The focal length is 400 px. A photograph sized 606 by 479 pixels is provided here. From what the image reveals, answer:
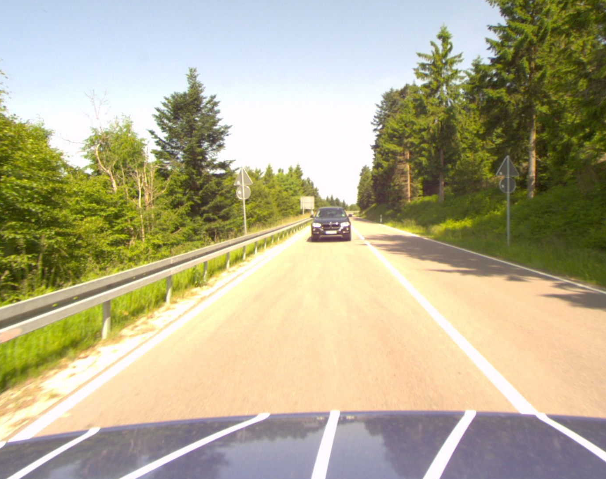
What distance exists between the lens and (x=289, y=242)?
20.6m

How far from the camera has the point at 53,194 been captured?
482 inches

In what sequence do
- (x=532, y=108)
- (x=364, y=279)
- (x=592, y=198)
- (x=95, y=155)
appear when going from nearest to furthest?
(x=364, y=279) → (x=592, y=198) → (x=95, y=155) → (x=532, y=108)

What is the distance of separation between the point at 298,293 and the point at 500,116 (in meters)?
22.3

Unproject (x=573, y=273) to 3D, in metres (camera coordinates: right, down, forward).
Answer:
(6.69, 0.84, 9.44)

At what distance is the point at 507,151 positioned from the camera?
2551 centimetres

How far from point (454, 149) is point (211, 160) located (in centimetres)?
2266

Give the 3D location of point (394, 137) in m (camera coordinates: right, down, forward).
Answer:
(12.27, -13.52, 51.41)

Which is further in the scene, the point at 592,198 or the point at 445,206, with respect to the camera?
the point at 445,206

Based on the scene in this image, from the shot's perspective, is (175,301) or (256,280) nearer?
(175,301)

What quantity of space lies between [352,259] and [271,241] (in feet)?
22.1

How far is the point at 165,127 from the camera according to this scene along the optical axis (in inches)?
1204

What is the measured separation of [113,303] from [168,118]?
28.4 meters

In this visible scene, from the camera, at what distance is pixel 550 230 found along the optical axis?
14.7m

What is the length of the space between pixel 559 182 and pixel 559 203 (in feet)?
22.1

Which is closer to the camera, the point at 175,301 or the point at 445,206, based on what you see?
the point at 175,301

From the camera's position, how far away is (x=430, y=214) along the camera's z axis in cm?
3579

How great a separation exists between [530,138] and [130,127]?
2546 centimetres

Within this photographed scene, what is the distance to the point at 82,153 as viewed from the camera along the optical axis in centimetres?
2084

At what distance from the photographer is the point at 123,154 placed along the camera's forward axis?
76.3 feet

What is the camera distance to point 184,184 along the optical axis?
31222 mm

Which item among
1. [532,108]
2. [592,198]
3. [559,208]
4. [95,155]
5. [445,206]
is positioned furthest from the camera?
[445,206]

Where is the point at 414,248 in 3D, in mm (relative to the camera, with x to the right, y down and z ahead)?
(4692, 380, 16400)
